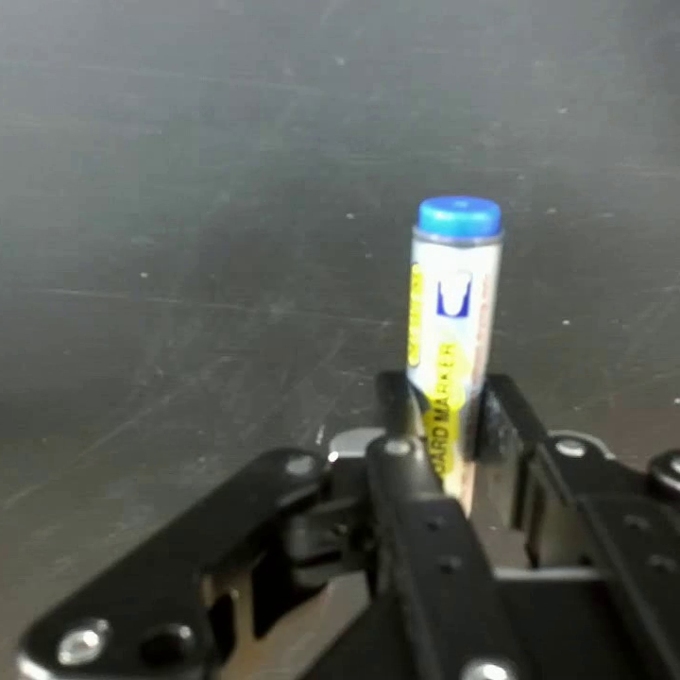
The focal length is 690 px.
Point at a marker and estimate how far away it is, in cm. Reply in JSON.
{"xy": [456, 234], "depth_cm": 13.9}
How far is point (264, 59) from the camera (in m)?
0.18
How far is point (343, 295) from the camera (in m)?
0.22
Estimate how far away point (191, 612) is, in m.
0.09
